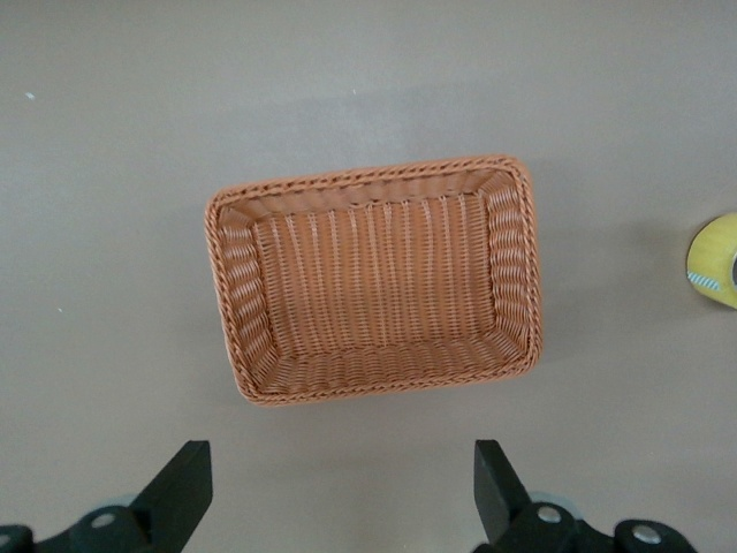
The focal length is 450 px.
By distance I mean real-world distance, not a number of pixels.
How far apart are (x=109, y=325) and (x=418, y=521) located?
1.560ft

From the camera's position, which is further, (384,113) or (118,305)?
(118,305)

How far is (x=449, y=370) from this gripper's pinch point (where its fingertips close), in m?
0.356

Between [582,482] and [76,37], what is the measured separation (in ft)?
2.675

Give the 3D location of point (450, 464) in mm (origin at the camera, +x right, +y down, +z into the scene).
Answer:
(104, 241, 585)

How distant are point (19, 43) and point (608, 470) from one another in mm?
873

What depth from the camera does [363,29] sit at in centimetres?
48.2

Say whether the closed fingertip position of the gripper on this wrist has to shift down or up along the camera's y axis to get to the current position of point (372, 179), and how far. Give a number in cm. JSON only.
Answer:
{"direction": "up", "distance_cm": 16.5}

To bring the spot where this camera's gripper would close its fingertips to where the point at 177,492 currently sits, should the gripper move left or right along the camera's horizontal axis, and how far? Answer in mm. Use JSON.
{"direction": "left", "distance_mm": 44}

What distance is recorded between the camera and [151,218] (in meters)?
0.519

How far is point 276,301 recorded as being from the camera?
52.9cm

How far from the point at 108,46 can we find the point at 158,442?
1.558 feet

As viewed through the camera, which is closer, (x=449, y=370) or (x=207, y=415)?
(x=449, y=370)

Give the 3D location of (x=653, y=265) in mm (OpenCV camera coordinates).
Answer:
(345, -20, 543)

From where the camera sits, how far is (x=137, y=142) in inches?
19.75

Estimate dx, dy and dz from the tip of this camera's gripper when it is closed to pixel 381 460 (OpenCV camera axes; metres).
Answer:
(0.023, 0.172, 0.419)

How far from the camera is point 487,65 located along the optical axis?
49.1 centimetres

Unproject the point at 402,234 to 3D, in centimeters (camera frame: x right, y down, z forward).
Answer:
(3.5, -5.4, 51.5)

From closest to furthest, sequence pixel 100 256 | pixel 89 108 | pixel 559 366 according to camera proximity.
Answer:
pixel 89 108
pixel 100 256
pixel 559 366

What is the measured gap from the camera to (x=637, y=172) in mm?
520

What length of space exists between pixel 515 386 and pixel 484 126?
32.2cm

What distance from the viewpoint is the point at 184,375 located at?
0.559 metres

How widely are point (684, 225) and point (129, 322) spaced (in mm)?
685

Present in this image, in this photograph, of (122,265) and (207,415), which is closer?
(122,265)

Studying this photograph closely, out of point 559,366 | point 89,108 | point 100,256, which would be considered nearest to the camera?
point 89,108

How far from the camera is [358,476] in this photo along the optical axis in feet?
1.928

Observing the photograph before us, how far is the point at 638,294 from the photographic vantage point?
0.550 meters
